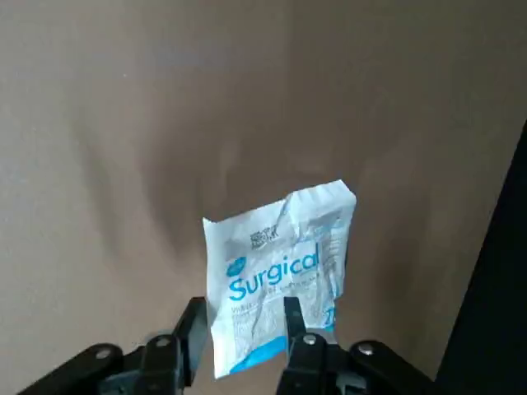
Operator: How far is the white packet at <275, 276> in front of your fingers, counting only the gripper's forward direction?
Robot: 0.6 cm
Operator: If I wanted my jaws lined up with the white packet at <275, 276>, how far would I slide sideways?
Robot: 1.4 cm to the right
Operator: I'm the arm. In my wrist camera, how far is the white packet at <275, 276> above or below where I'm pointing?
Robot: 1.5 cm up
